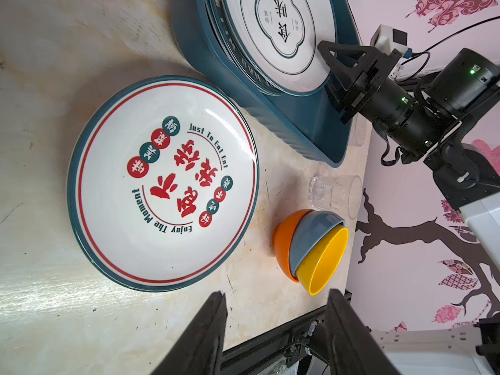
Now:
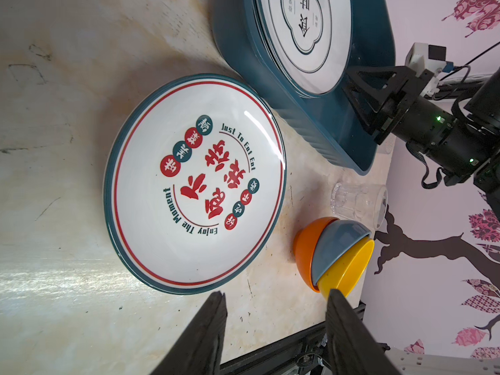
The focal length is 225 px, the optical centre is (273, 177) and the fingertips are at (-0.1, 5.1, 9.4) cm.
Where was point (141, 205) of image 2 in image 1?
[109, 207]
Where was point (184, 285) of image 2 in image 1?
[159, 282]
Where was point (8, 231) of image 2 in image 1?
out of view
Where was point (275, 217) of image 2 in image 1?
[251, 212]
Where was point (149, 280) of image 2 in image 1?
[122, 279]
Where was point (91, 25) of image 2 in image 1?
[45, 32]
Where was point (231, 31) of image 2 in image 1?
[189, 34]
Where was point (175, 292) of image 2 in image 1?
[150, 290]
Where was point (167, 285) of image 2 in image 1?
[141, 283]
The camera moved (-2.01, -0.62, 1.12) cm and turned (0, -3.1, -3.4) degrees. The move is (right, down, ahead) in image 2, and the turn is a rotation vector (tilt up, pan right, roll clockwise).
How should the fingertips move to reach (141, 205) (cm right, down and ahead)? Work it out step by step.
Same point in image 1: (109, 207)
Lens distortion: small
Without the rotation = (109, 207) rotated by (0, 3.1, 3.4) degrees = (126, 197)
Parallax in x = 126 - 141 = -15 px
Pixels from centre = 126 - 273 = -147 px
Depth = (focal length * move right - pixels from centre * move ahead) / parallax = (225 * (-2.01) - (-147) * 1.12) / (-15) = (-452.25 - (-164.64)) / (-15) = -287.61 / (-15) = 19.2 cm
Right of the camera ~ -11.3 cm
Down from the camera ~ 2.2 cm
From the fingertips = (right, down, depth) - fingertips = (-11.3, 2.2, 19.2) - (-0.1, 5.1, 9.4) = (-11.2, -2.9, 9.8) cm
Would the fingertips close on that exact spot? no
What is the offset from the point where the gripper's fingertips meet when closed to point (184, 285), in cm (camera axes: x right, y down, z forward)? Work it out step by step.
Same point in image 1: (159, 282)
Lens distortion: small
Without the rotation = (159, 282) rotated by (0, 3.1, 3.4) degrees = (168, 273)
Parallax in x = 168 - 184 = -16 px
Pixels from centre = 168 - 273 = -105 px
Depth = (focal length * move right - pixels from centre * move ahead) / parallax = (225 * (-2.01) - (-105) * 1.12) / (-16) = (-452.25 - (-117.6)) / (-16) = -334.65 / (-16) = 20.9 cm
Right of the camera ~ -8.2 cm
Down from the camera ~ 9.4 cm
From the fingertips = (right, down, depth) - fingertips = (-8.2, 9.4, 20.9) - (-0.1, 5.1, 9.4) = (-8.1, 4.3, 11.5) cm
Would the fingertips close on that exact spot? no
